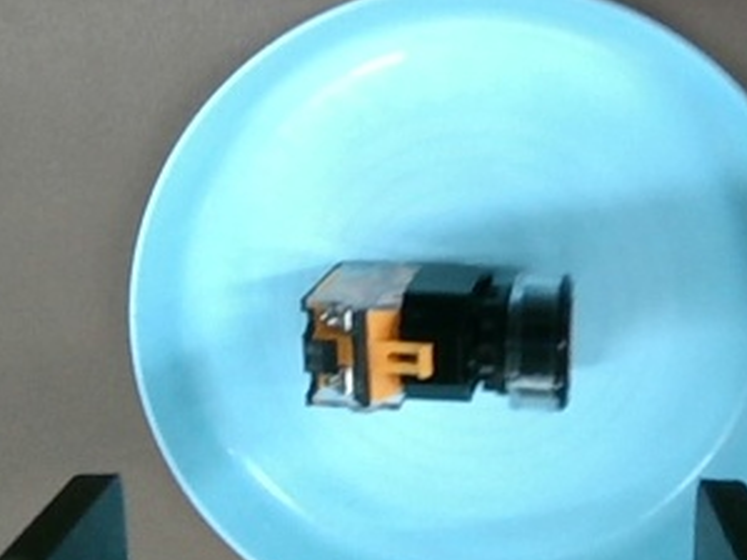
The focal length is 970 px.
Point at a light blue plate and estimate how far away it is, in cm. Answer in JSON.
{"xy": [520, 123], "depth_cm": 26.0}
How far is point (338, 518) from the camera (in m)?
0.282
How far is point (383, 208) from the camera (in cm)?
26.5
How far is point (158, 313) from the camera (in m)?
0.261
